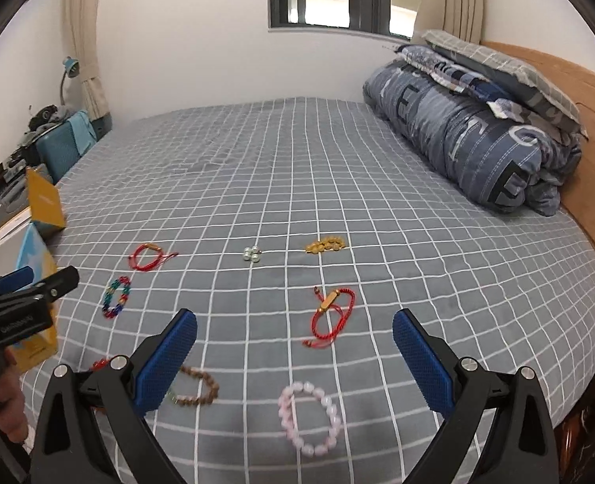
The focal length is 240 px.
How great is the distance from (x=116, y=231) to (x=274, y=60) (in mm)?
993

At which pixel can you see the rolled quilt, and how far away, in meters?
(467, 134), 0.440 meters

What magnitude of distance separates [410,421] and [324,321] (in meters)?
0.16

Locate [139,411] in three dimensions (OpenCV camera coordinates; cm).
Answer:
(-4.7, 5.1, 4.8)

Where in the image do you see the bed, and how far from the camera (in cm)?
(369, 177), 57.5 cm

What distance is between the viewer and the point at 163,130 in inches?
34.33

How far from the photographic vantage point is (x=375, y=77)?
867mm

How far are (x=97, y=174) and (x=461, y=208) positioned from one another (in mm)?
1164

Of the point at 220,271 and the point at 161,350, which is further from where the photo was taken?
the point at 220,271

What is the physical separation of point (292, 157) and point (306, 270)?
0.44 metres

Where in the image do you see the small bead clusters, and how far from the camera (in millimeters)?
(252, 255), 349 millimeters

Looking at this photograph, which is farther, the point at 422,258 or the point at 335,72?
the point at 335,72

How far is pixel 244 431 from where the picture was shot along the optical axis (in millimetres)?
177

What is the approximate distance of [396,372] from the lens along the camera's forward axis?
223 millimetres

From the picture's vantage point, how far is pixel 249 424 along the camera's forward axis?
0.604 ft

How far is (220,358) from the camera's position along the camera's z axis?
23.9 cm

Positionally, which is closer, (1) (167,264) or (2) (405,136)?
(1) (167,264)

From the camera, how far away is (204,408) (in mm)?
192

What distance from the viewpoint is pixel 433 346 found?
0.08 m

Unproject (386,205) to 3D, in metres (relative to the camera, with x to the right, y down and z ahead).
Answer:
(0.182, -0.075, 0.471)
